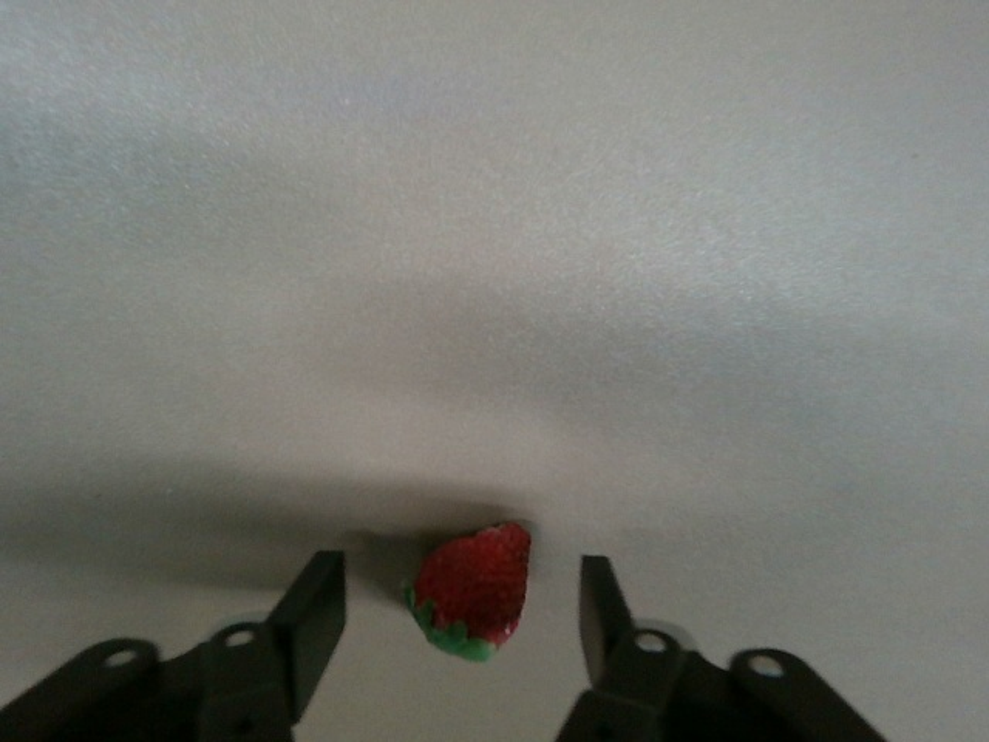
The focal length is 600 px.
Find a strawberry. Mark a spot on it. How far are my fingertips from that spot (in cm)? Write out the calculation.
Where the fingertips would meet: pixel (461, 604), depth ≈ 16.4 cm
Strawberry: pixel (465, 599), depth ≈ 14.9 cm
Ahead = object depth − fingertip depth = 14.9 − 16.4 = -1.5 cm
Right of the fingertips ≈ 0.2 cm
Down from the fingertips ≈ -0.7 cm
Total distance = √(ahead² + right² + down²) = √((-1.5)² + 0.2² + (-0.7)²) = 1.7 cm
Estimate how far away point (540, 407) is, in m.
0.164
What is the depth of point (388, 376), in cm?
15.6
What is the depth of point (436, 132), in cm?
14.4
